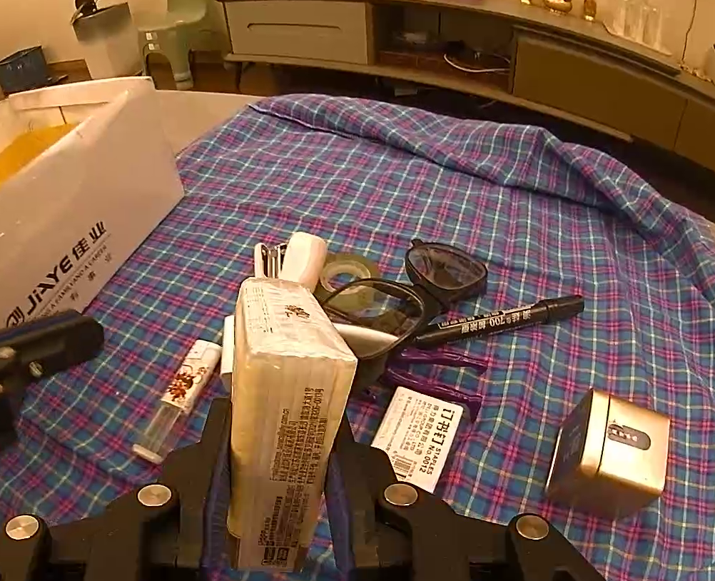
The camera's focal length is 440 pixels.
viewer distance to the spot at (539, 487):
0.200 meters.
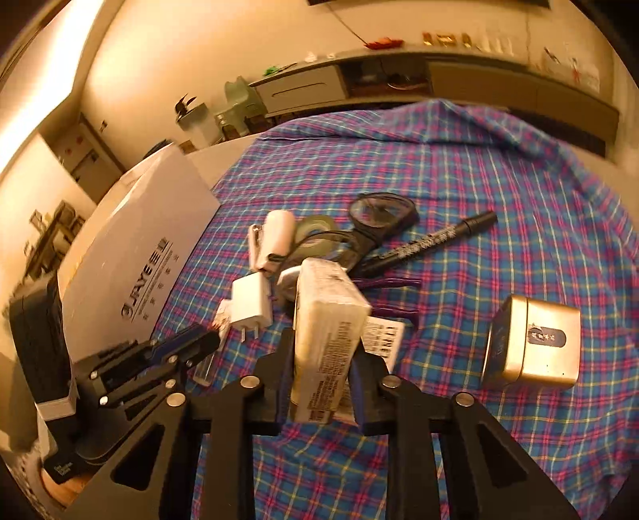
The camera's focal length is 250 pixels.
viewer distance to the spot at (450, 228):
0.169 meters.
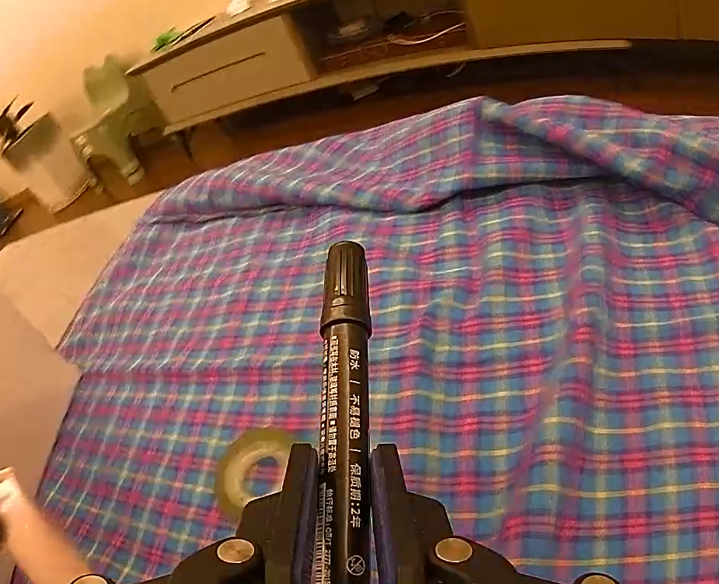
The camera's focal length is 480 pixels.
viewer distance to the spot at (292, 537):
0.080 meters.
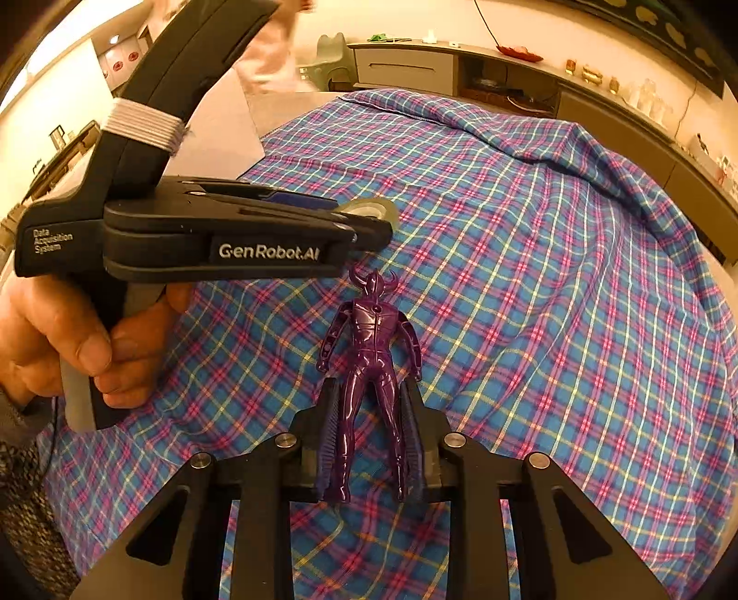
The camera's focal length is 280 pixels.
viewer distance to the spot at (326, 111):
0.312 meters.
